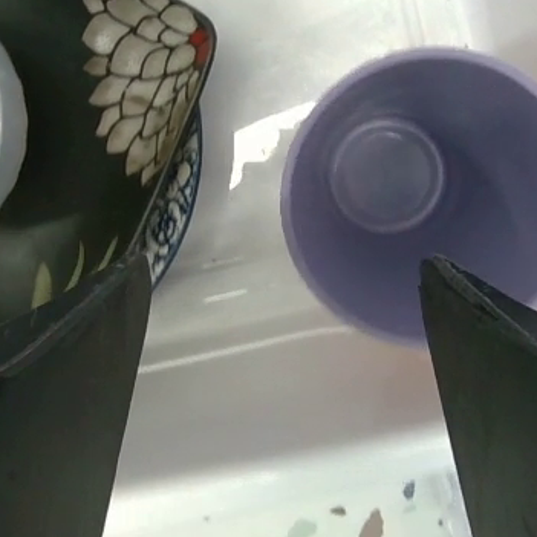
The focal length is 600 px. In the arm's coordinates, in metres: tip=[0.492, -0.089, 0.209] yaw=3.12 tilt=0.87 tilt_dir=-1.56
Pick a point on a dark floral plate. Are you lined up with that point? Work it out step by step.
Dark floral plate: pixel (110, 54)
Going straight down, the gripper lands at: (285, 256)
Error right in the picture ≈ -0.084 m
Error up in the picture ≈ 0.080 m
Picture right, in the arm's axes = (cos(yaw), sin(yaw)) = (cos(3.12), sin(3.12)) = (-1.000, 0.022)
Picture up, in the arm's axes = (-sin(yaw), cos(yaw)) = (-0.022, -1.000)
Move = error right × picture right + error up × picture up = -0.084 × (-1.000, 0.022) + 0.080 × (-0.022, -1.000) = (0.082, -0.082) m
Target = tip + move = (0.492, -0.089) + (0.082, -0.082) = (0.574, -0.171) m
Length of the move = √(0.082² + (-0.082)²) = 0.116 m
Lined up (within 0.02 m)? 0.116 ≥ 0.02, so no
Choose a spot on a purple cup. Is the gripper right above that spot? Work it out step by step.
Purple cup: pixel (433, 152)
Going straight down, the gripper lands at: (285, 256)
Error right in the picture ≈ 0.068 m
Error up in the picture ≈ 0.036 m
Picture right, in the arm's axes = (cos(yaw), sin(yaw)) = (cos(3.12), sin(3.12)) = (-1.000, 0.022)
Picture up, in the arm's axes = (-sin(yaw), cos(yaw)) = (-0.022, -1.000)
Move = error right × picture right + error up × picture up = 0.068 × (-1.000, 0.022) + 0.036 × (-0.022, -1.000) = (-0.069, -0.035) m
Target = tip + move = (0.492, -0.089) + (-0.069, -0.035) = (0.423, -0.124) m
Length of the move = √((-0.069)² + (-0.035)²) = 0.077 m
Lined up (within 0.02 m)? 0.077 ≥ 0.02, so no
